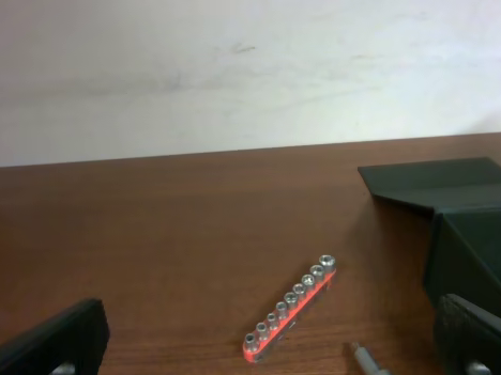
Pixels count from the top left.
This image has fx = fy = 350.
> Moving forward 30 cm along where it's aimed, does the hand stay short of the socket rail seen at column 292, row 308?
(A) No
(B) Yes
A
> Right or left: which way to slide the gripper toward the socket rail seen at column 292, row 308?
(A) left
(B) right
B
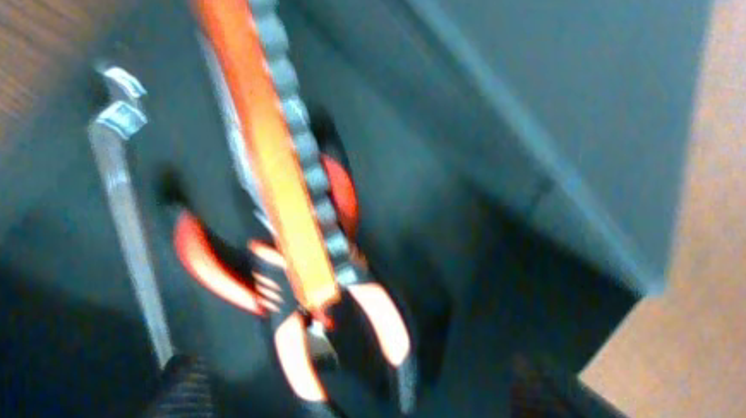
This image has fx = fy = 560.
> Moving forward 4 cm along where it's aimed, does the hand stay short of the pliers seen at column 311, row 304?
(A) Yes
(B) No
A
> Right or left: which way to slide the gripper toward the hex key seen at column 131, row 220?
(A) right
(B) left
B
